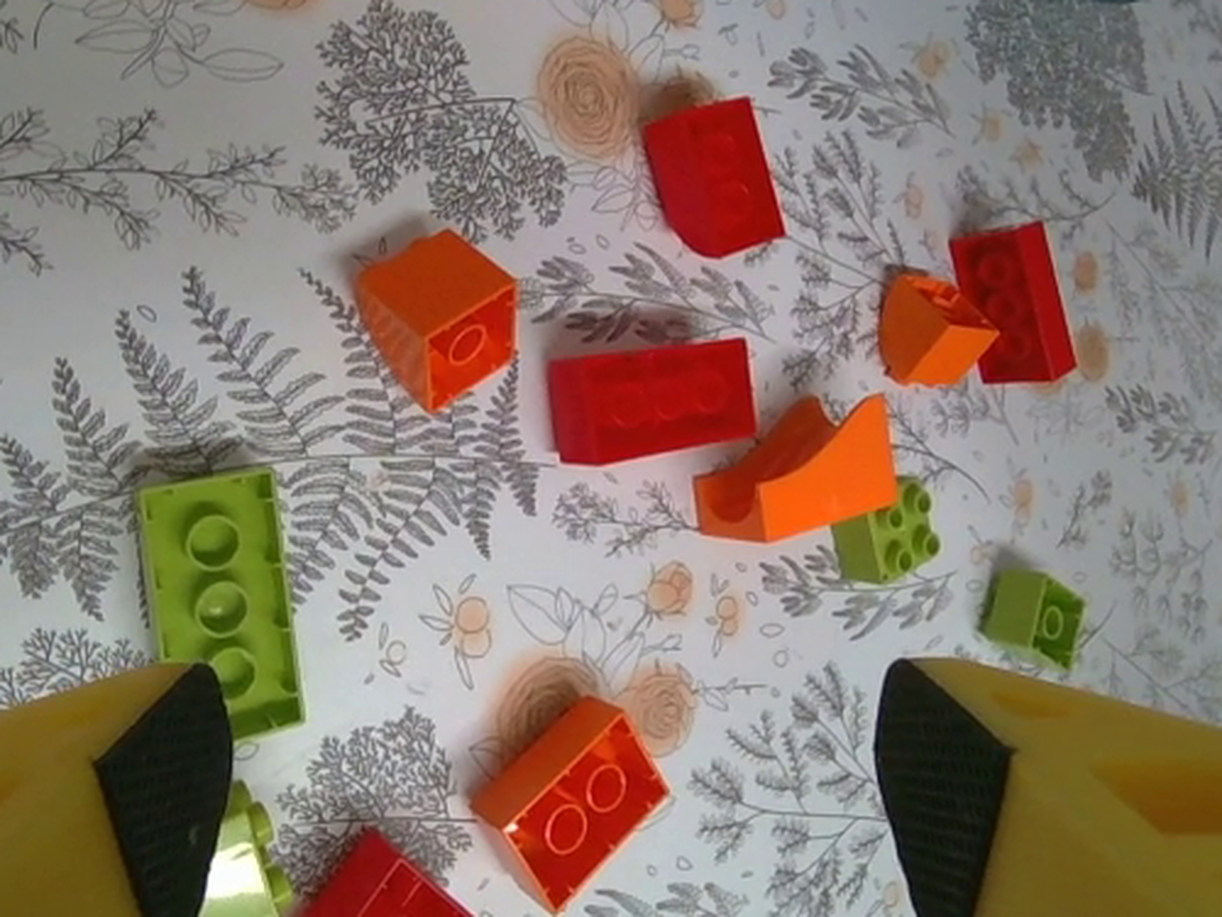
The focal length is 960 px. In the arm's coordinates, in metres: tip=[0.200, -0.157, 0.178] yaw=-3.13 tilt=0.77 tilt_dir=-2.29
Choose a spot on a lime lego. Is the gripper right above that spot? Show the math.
Lime lego: at (221, 595)
Spot straight below the gripper: (191, 560)
Error right in the image ≈ 0.007 m
Error up in the image ≈ -0.008 m
Image right, in the arm's axes = (cos(yaw), sin(yaw)) = (cos(-3.13), sin(-3.13)) = (-1.000, -0.012)
Image up, in the arm's axes = (-sin(yaw), cos(yaw)) = (0.012, -1.000)
Move = error right × image right + error up × image up = 0.007 × (-1.000, -0.012) + (-0.008) × (0.012, -1.000) = (-0.007, 0.008) m
Target = tip + move = (0.200, -0.157) + (-0.007, 0.008) = (0.193, -0.149) m
Length of the move = √((-0.007)² + 0.008²) = 0.011 m
Lined up (within 0.02 m)? 0.011 < 0.02, so yes
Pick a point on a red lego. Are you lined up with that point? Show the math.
Red lego: at (651, 399)
Spot straight below the gripper: (191, 560)
Error right in the image ≈ 0.129 m
Error up in the image ≈ 0.040 m
Image right, in the arm's axes = (cos(yaw), sin(yaw)) = (cos(-3.13), sin(-3.13)) = (-1.000, -0.012)
Image up, in the arm's axes = (-sin(yaw), cos(yaw)) = (0.012, -1.000)
Move = error right × image right + error up × image up = 0.129 × (-1.000, -0.012) + 0.040 × (0.012, -1.000) = (-0.129, -0.042) m
Target = tip + move = (0.200, -0.157) + (-0.129, -0.042) = (0.071, -0.199) m
Length of the move = √((-0.129)² + (-0.042)²) = 0.136 m
Lined up (within 0.02 m)? 0.136 ≥ 0.02, so no
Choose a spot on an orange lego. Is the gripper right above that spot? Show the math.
Orange lego: at (573, 800)
Spot straight below the gripper: (191, 560)
Error right in the image ≈ 0.102 m
Error up in the image ≈ -0.072 m
Image right, in the arm's axes = (cos(yaw), sin(yaw)) = (cos(-3.13), sin(-3.13)) = (-1.000, -0.012)
Image up, in the arm's axes = (-sin(yaw), cos(yaw)) = (0.012, -1.000)
Move = error right × image right + error up × image up = 0.102 × (-1.000, -0.012) + (-0.072) × (0.012, -1.000) = (-0.103, 0.071) m
Target = tip + move = (0.200, -0.157) + (-0.103, 0.071) = (0.097, -0.086) m
Length of the move = √((-0.103)² + 0.071²) = 0.125 m
Lined up (within 0.02 m)? 0.125 ≥ 0.02, so no
